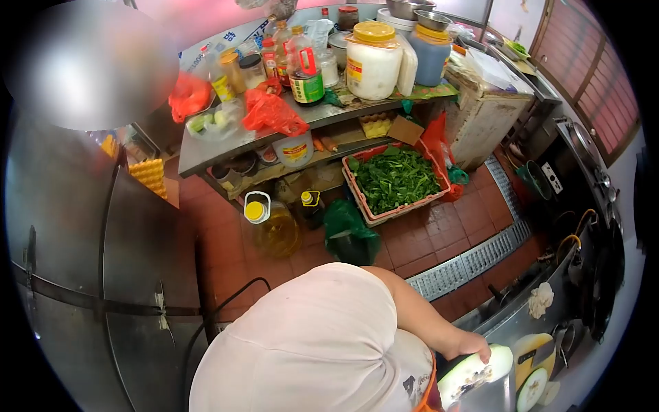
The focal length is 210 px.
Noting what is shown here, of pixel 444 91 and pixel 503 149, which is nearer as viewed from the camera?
pixel 444 91

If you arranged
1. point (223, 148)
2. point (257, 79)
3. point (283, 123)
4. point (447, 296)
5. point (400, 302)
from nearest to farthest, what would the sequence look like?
point (400, 302) → point (283, 123) → point (223, 148) → point (257, 79) → point (447, 296)

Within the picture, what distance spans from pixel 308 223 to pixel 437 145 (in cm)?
85.9

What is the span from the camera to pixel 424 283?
1.17 meters

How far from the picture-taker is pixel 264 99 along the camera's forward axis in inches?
23.00

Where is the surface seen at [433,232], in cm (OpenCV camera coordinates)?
(71.3, 22.0, 130.3)

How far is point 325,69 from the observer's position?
672 millimetres

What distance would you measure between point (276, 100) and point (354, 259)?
2.973ft

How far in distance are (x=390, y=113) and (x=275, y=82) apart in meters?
0.65

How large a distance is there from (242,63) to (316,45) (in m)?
0.32

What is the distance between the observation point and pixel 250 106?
2.194 ft

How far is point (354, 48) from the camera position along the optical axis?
530mm

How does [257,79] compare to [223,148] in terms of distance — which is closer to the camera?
[223,148]

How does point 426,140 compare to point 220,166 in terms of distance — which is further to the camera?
point 426,140

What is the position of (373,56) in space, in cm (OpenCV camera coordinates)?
(13.6, -43.5, 52.6)

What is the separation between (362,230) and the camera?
3.482ft

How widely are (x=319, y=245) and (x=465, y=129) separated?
1.07 meters

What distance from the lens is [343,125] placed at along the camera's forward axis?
3.382 feet

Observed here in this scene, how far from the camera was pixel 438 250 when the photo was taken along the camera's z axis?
122.6cm

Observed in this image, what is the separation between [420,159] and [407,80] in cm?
50.0

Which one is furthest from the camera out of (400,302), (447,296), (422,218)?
(422,218)

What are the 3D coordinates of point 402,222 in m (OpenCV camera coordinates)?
(0.486, 0.151, 1.331)

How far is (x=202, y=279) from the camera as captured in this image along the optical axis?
3.516 feet
